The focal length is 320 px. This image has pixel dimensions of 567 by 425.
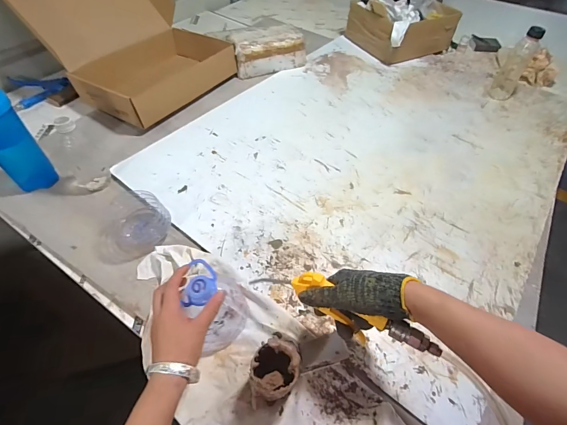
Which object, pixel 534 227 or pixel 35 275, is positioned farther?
pixel 35 275

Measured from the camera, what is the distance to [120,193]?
0.69m

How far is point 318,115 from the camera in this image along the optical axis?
89.6cm

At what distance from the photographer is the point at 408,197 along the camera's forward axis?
70.4cm

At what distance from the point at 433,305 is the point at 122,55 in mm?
1045

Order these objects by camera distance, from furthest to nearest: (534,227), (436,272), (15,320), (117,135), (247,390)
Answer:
(15,320) > (117,135) > (534,227) > (436,272) > (247,390)

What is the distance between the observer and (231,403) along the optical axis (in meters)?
0.47

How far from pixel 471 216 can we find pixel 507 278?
0.485ft

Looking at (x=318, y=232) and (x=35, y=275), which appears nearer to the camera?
(x=318, y=232)

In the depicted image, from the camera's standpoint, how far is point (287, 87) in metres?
0.98

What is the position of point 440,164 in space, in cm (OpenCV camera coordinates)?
(38.9, -11.9, 76.8)

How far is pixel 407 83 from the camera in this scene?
100.6 cm

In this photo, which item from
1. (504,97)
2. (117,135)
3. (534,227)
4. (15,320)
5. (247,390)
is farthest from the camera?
(15,320)

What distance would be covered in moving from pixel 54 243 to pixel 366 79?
3.085ft

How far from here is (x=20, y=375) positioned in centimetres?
128.6

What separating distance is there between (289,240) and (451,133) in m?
0.58

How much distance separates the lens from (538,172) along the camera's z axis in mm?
746

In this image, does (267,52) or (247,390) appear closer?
(247,390)

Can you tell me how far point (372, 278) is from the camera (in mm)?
385

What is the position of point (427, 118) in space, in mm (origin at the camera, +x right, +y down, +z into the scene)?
(409, -266, 879)

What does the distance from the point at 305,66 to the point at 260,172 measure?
52.8cm

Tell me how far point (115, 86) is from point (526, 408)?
3.529 feet

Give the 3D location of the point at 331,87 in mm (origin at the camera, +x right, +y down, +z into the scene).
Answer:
(153, -394, 985)
